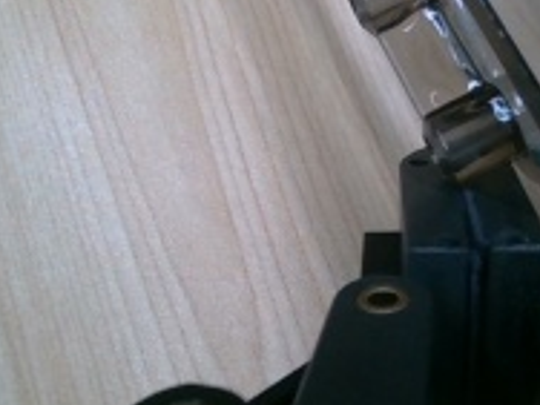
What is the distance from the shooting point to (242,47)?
135mm

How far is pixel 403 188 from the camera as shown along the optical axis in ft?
0.29

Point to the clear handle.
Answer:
(429, 73)

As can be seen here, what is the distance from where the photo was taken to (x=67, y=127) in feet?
0.45

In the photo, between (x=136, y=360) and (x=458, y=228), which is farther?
(x=136, y=360)

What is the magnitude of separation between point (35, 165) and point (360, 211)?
6.6 cm

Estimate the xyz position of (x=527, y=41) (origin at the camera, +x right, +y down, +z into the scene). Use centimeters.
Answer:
(5.5, -3.4, 12.4)

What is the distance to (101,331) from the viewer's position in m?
0.12

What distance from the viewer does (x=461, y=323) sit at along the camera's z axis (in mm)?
75

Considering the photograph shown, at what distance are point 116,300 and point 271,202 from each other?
0.03 meters

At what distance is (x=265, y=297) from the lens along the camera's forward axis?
0.396ft

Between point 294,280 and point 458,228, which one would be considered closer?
point 458,228

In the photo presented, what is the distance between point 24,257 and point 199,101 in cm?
4.4

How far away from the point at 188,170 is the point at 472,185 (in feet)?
0.21

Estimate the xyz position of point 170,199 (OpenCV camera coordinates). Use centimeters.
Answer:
(-1.9, -0.1, 12.9)

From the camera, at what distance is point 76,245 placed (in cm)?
13.0

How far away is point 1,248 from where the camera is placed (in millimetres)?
133
